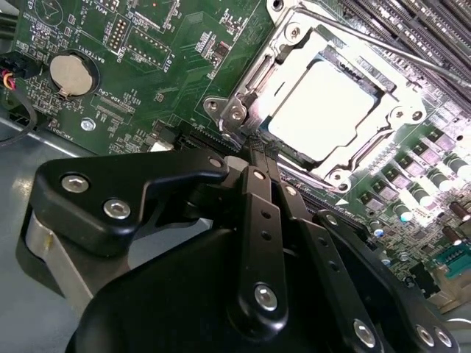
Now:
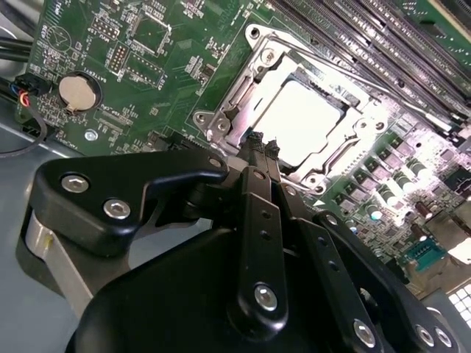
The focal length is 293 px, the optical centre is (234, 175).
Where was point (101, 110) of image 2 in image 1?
[99, 96]
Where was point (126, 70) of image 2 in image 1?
[127, 49]
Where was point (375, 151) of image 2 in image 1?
[409, 144]
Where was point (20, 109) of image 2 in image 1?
[8, 94]
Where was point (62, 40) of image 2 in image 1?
[52, 12]
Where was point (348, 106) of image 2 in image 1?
[383, 92]
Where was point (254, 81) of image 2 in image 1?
[275, 62]
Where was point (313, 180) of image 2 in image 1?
[337, 177]
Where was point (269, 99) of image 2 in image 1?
[292, 83]
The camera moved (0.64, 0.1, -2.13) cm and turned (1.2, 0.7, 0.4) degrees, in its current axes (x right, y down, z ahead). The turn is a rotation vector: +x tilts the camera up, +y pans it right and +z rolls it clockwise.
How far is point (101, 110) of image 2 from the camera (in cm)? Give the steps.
Same point in image 1: (99, 96)
Lens distortion: small
With the camera's turn undone = (99, 96) rotated by (-1.2, -0.7, -0.4) degrees = (95, 103)
Parallax in y = 103 - 110 = -7 px, too small to triangulate
Depth: about 17.3 cm
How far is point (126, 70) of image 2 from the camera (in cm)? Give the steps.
Same point in image 1: (127, 49)
Lens distortion: small
With the camera's turn undone = (127, 49) rotated by (-1.2, -0.7, -0.4) degrees = (123, 56)
Parallax in y = 56 - 70 = -14 px
Pixels from centre = 56 - 175 = -119 px
Depth = (focal length * move down - pixels from centre * move ahead) / parallax = (293 * 0.1 - (-119) * (-2.13)) / (-14) = (29.3 - 253.47) / (-14) = -224.17 / (-14) = 16.0 cm
